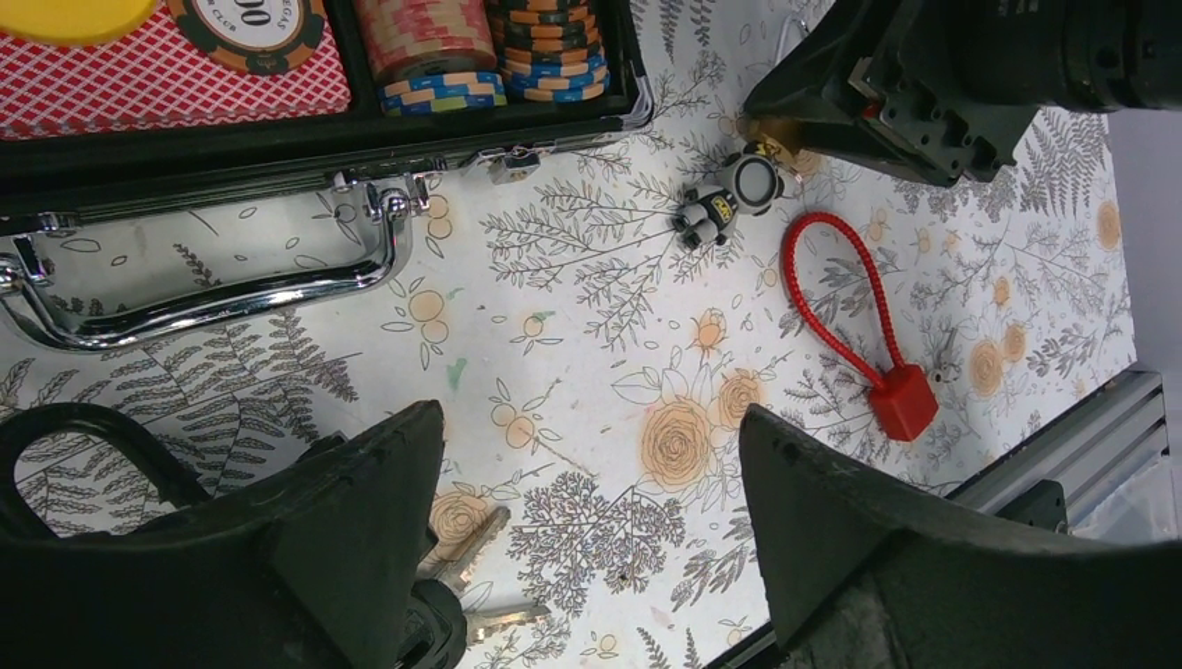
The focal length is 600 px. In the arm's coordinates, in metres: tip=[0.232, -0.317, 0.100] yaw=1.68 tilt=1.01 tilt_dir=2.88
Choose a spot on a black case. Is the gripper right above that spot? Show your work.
Black case: pixel (80, 180)
Going straight down, the gripper lands at: (467, 397)
Offset right in the picture ≈ -0.110 m
Offset up in the picture ≈ 0.056 m
Picture right, in the arm's axes = (cos(yaw), sin(yaw)) = (cos(1.68), sin(1.68)) = (-0.109, 0.994)
Picture up, in the arm's axes = (-sin(yaw), cos(yaw)) = (-0.994, -0.109)
Move = offset right * picture right + offset up * picture up = -0.110 * (-0.109, 0.994) + 0.056 * (-0.994, -0.109) = (-0.044, -0.115) m
Target = tip + move = (0.232, -0.317) + (-0.044, -0.115) = (0.188, -0.432) m
Distance to move = sqrt((-0.044)^2 + (-0.115)^2) = 0.123 m
Lined up (within 0.02 m)? 0.123 >= 0.02, so no
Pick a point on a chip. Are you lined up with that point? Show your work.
Chip: pixel (259, 41)
Going straight down, the gripper lands at: (467, 397)
Offset right in the picture ≈ -0.072 m
Offset up in the picture ≈ 0.105 m
Picture right, in the arm's axes = (cos(yaw), sin(yaw)) = (cos(1.68), sin(1.68)) = (-0.109, 0.994)
Picture up, in the arm's axes = (-sin(yaw), cos(yaw)) = (-0.994, -0.109)
Move = offset right * picture right + offset up * picture up = -0.072 * (-0.109, 0.994) + 0.105 * (-0.994, -0.109) = (-0.097, -0.083) m
Target = tip + move = (0.232, -0.317) + (-0.097, -0.083) = (0.135, -0.400) m
Distance to move = sqrt((-0.097)^2 + (-0.083)^2) = 0.128 m
Lined up (within 0.02 m)? 0.128 >= 0.02, so no
